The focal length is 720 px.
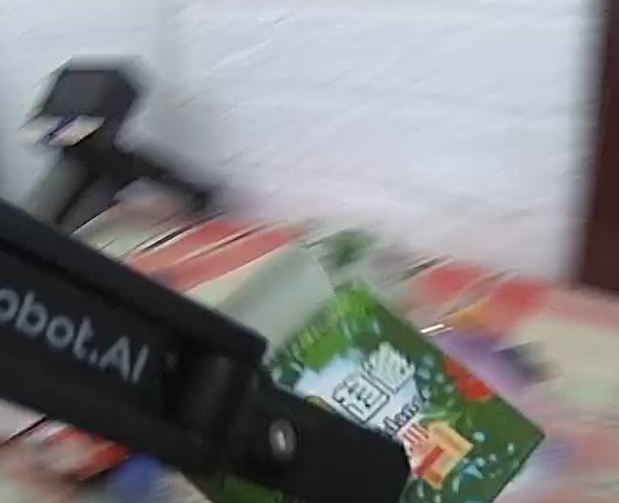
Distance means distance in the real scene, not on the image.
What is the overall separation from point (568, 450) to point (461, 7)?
337mm

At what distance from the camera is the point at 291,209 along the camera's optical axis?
0.617 metres

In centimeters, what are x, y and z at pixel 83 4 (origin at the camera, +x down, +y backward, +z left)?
(-25.5, -67.1, 22.6)

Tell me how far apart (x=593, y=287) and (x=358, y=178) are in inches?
8.04

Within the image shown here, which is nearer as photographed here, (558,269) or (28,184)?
(558,269)

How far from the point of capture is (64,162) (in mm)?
550

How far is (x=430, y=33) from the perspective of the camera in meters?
0.516

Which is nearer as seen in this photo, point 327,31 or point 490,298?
point 490,298

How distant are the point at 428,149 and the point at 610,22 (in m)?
0.170

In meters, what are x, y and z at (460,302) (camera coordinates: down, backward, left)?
(0.031, -0.455, -0.097)

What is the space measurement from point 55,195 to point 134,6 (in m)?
0.212

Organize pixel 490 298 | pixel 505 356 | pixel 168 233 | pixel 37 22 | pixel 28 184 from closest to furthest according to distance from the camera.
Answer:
pixel 505 356 → pixel 490 298 → pixel 168 233 → pixel 37 22 → pixel 28 184

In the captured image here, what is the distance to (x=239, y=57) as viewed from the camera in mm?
603

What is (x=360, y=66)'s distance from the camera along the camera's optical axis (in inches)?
21.72

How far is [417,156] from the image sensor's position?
549 mm

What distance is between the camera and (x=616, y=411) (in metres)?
0.325

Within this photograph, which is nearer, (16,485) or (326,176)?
(16,485)

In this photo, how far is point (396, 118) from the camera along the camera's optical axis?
21.58 inches

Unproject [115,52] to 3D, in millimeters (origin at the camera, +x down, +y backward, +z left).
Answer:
(-198, -666, 188)

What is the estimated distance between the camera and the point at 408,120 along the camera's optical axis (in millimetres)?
544

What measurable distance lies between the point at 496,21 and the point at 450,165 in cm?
11.5

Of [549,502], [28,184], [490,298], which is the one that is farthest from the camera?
[28,184]

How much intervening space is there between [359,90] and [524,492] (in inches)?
14.51
